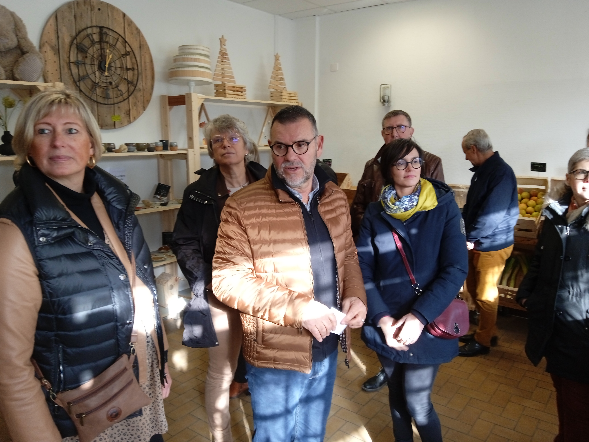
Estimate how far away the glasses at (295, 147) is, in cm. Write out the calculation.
Edge pixels: (269, 145), (310, 142)
True size ≈ 13.5 cm
Size in pixels = √((310 − 269)² + (145 − 142)²) = 41 px
Focal length ≈ 480 px
Distance from the camera = focal length × true size / size in pixels = 480 × 13.5 / 41 = 158.0 cm
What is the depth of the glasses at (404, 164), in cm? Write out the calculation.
Edge pixels: (394, 164), (423, 161)
True size ≈ 13.0 cm
Size in pixels = √((423 − 394)² + (164 − 161)²) = 29 px
Distance from the camera = focal length × true size / size in pixels = 480 × 13.0 / 29 = 215.2 cm
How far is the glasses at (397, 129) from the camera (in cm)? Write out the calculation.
Edge pixels: (382, 130), (410, 127)
True size ≈ 16.8 cm
Size in pixels = √((410 − 382)² + (130 − 127)²) = 28 px
Distance from the camera = focal length × true size / size in pixels = 480 × 16.8 / 28 = 288.0 cm
